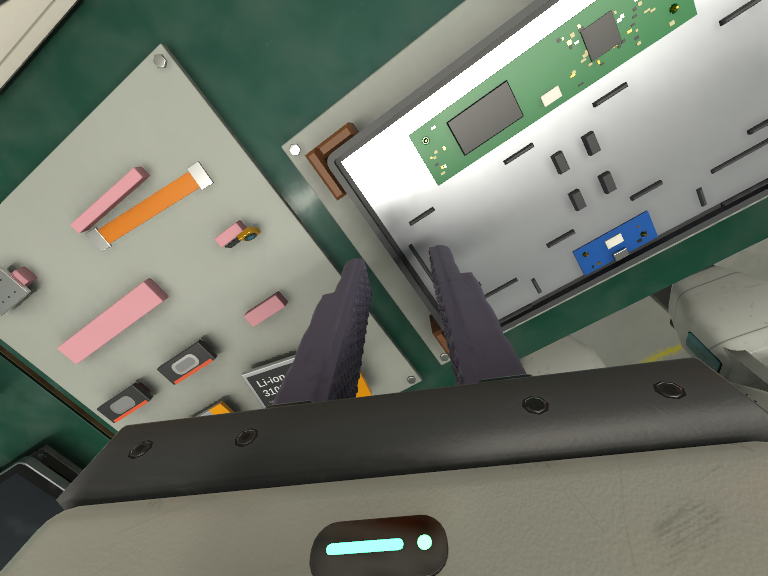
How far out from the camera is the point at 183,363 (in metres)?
0.295

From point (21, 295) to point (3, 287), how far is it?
0.013 meters

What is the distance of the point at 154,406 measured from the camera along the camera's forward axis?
333 mm

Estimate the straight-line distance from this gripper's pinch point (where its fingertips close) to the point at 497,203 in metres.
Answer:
0.076

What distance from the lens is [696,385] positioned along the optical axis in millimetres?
66

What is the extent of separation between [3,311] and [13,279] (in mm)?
34

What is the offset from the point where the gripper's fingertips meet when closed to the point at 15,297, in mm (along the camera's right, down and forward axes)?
(-293, 17, 68)

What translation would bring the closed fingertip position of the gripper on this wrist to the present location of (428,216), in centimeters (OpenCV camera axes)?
(1.9, -3.6, 1.8)

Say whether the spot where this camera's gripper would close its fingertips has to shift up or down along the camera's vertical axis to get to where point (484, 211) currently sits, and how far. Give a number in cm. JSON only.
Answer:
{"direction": "up", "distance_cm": 3.8}

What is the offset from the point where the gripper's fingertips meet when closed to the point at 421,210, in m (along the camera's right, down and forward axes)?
(0.015, -0.039, 0.017)

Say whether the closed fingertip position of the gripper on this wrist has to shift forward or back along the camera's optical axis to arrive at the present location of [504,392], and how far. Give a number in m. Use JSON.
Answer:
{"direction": "back", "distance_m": 0.135}

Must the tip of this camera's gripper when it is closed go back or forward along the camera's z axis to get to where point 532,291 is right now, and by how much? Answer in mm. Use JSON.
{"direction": "forward", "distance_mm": 38}

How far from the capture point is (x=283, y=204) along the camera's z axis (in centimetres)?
25.3

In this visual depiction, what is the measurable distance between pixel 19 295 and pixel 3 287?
0.46 inches

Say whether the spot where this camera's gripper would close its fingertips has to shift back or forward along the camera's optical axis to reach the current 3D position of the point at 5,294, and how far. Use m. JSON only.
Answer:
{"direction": "forward", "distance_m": 0.067}

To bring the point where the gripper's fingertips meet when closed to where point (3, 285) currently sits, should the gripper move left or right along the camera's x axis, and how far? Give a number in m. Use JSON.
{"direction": "left", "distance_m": 0.298}

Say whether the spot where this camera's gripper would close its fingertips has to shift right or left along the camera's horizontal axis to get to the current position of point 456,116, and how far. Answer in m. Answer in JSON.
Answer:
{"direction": "right", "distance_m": 0.031}

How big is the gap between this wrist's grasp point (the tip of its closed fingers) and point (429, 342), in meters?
0.108

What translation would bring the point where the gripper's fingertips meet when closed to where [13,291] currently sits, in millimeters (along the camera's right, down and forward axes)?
(-292, 12, 66)

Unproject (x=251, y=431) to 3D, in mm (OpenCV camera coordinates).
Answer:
(-28, 30, 75)
